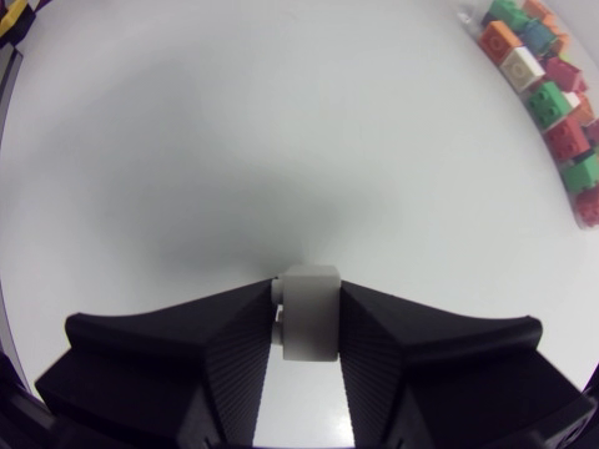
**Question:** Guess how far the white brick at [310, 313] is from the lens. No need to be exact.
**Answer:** 4 inches.

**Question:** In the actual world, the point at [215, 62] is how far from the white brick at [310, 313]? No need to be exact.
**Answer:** 7 inches.

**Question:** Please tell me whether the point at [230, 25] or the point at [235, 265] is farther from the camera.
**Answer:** The point at [230, 25].

